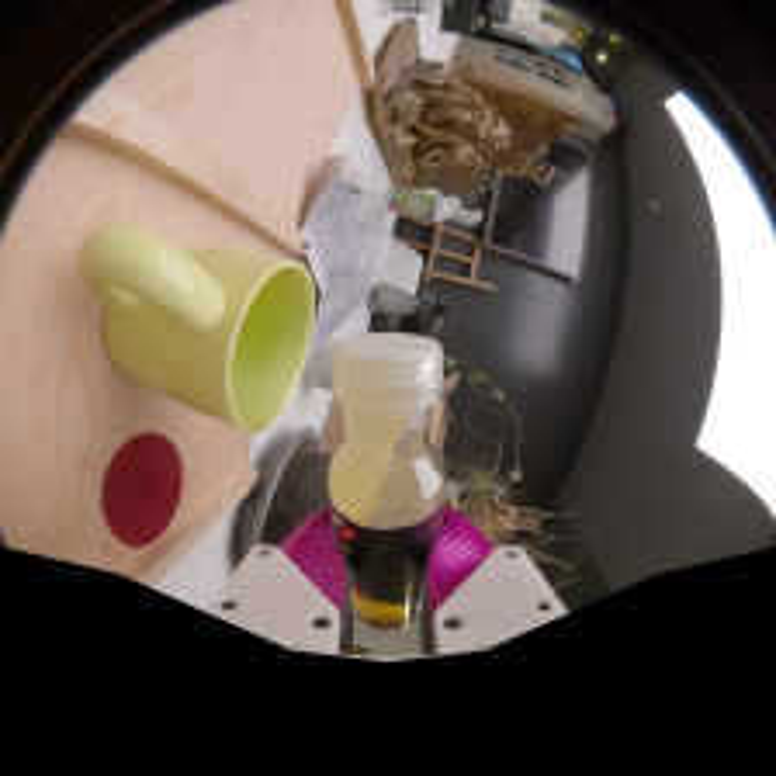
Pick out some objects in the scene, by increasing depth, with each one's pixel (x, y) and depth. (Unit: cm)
1. yellow-green mug: [223, 334]; 8.8 cm
2. white paper sheet: [348, 233]; 44.1 cm
3. wooden rack: [438, 230]; 210.9 cm

